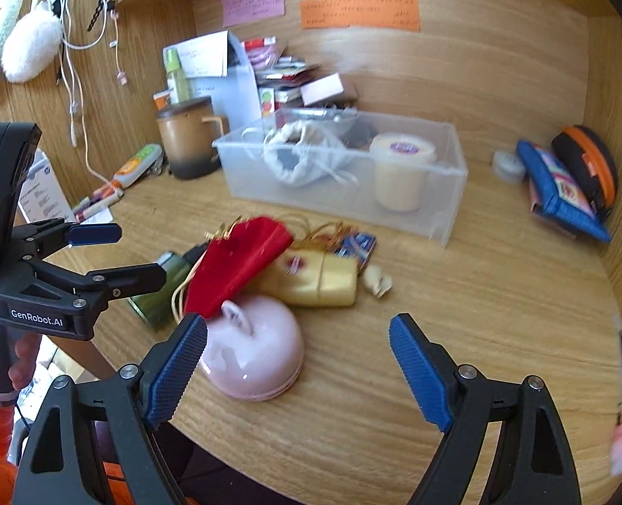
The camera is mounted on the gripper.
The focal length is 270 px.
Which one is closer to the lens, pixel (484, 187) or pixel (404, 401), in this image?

pixel (404, 401)

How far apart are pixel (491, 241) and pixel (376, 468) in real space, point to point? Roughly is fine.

23 centimetres

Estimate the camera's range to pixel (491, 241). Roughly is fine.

23 centimetres

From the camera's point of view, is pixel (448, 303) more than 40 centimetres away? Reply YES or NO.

NO

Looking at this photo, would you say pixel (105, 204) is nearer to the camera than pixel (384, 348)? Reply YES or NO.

NO

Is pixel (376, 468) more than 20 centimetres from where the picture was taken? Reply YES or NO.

NO

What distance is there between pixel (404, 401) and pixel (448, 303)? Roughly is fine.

9 centimetres

